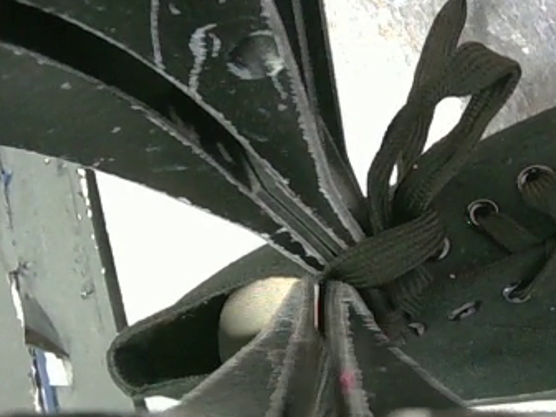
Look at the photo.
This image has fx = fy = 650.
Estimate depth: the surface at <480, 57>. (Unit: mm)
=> That's 164 millimetres.
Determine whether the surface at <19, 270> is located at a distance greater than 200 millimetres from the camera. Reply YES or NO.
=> YES
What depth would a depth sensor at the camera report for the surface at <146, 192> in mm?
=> Looks like 321 millimetres.
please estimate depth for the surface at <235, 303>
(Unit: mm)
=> Maybe 212 millimetres.
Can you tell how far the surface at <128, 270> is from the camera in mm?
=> Estimated at 326 millimetres.
